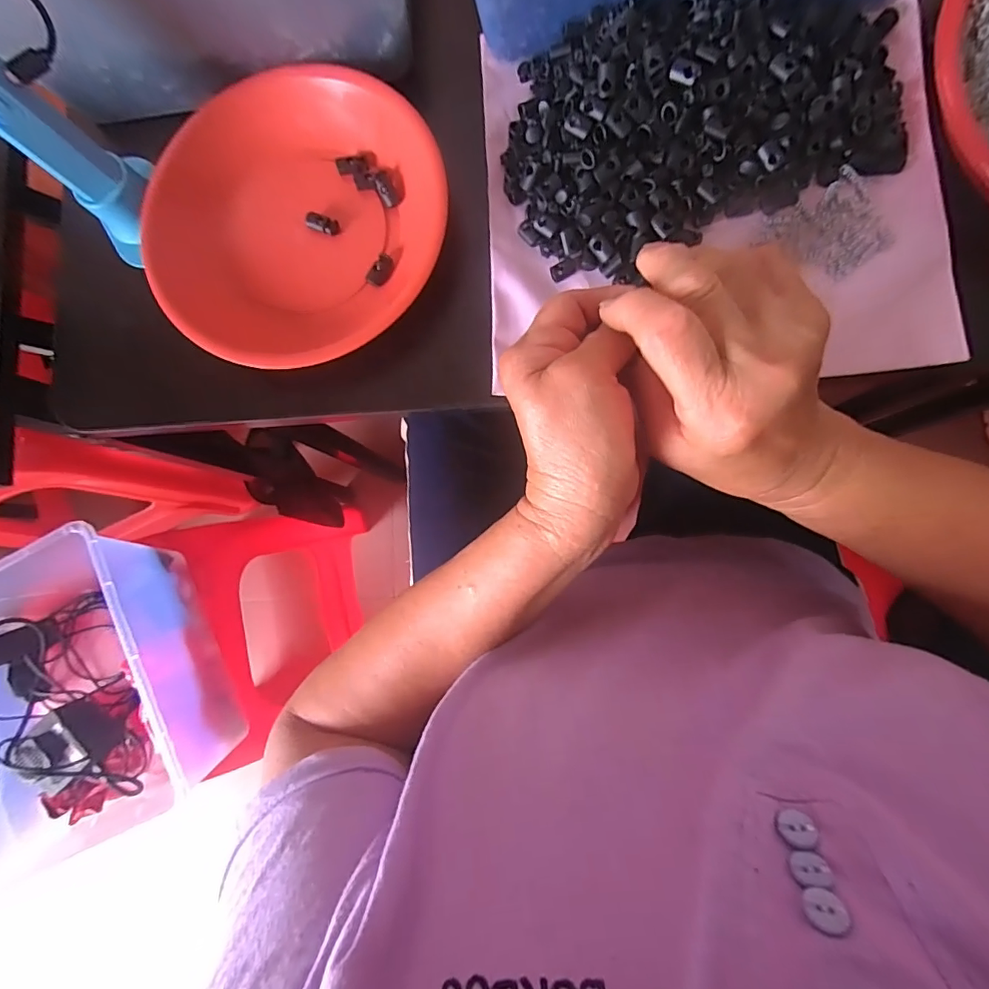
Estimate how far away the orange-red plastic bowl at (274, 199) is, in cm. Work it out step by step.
Endpoints: (139, 217), (448, 217)
Actual span: about 19.8 cm
Apparent span = 448 - 139 = 309 px
Focal length: about 480 px
Distance from the camera = focal length * actual span / apparent span = 480 * 19.8 / 309 = 30.8 cm
